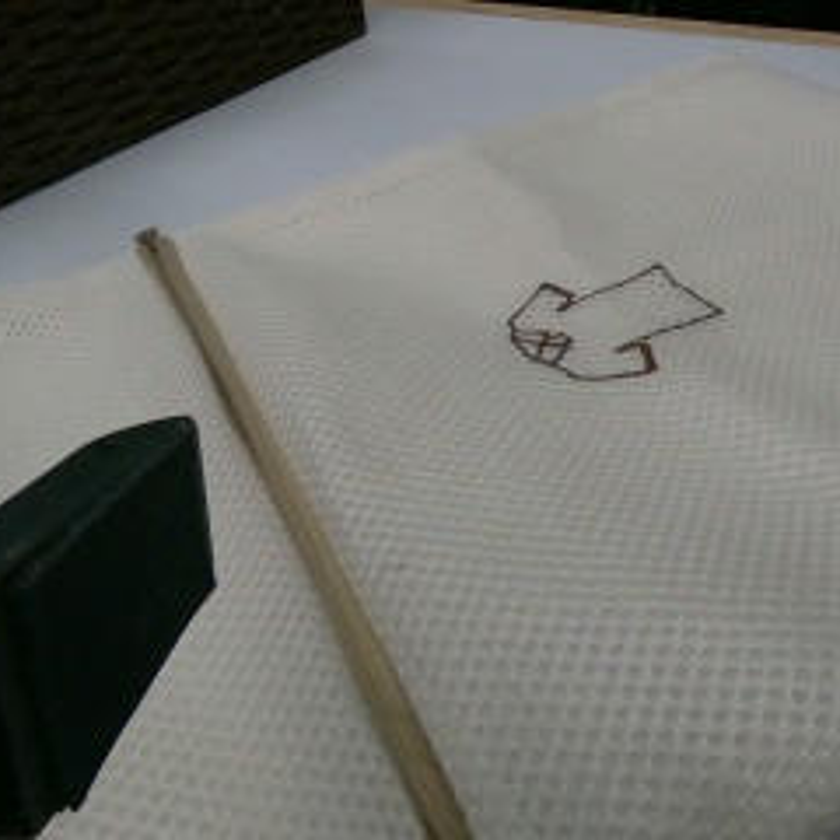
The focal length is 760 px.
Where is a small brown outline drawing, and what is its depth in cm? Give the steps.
Pixel: (607, 327)
Endpoints: (516, 344), (716, 307)
Apparent size = sqrt((716 - 516)**2 + (344 - 307)**2) = 203 px
True size ~ 6.6 cm
Depth = focal length * true size / apparent size = 760 * 6.6 / 203 = 24.7 cm
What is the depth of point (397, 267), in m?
0.280
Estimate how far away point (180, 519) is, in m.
0.089
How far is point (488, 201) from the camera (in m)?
0.305
